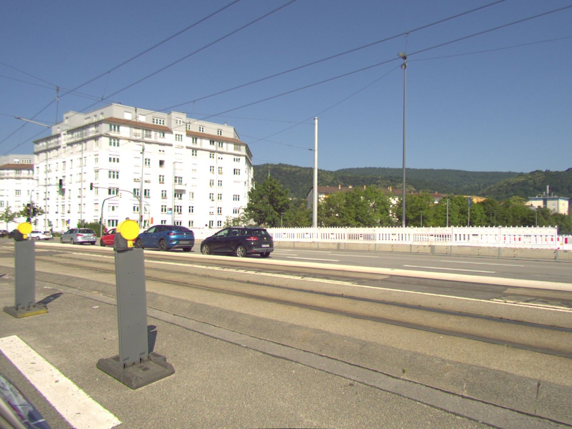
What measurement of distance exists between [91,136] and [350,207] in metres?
49.5

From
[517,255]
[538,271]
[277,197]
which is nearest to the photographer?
[538,271]

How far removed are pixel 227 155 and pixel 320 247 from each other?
57.8m

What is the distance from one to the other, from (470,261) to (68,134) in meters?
76.5

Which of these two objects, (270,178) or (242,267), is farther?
(270,178)

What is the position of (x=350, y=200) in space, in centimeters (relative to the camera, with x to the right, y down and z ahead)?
(1311, -281, 7248)

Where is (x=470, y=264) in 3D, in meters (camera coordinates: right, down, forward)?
(7.39, 1.94, 14.17)

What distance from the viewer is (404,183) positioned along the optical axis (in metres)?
23.1

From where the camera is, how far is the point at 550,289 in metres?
6.99

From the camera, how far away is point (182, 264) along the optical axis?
12648 millimetres

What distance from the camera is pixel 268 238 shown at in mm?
16339

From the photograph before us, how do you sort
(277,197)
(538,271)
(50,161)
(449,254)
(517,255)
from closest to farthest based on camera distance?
(538,271), (517,255), (449,254), (277,197), (50,161)

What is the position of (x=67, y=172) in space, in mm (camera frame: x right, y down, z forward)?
(-42763, -8013, 70539)

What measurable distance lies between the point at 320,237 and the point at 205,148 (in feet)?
184

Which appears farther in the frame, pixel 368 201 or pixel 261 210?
pixel 368 201

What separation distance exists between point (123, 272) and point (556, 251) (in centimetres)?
1683

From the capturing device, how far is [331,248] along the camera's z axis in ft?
75.5

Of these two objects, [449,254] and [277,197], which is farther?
[277,197]

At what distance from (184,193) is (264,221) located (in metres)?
20.9

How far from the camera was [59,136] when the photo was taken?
7302 cm

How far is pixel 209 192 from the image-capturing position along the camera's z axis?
7481 cm

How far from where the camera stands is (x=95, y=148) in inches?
2530

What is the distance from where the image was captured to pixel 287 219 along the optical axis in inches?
2381
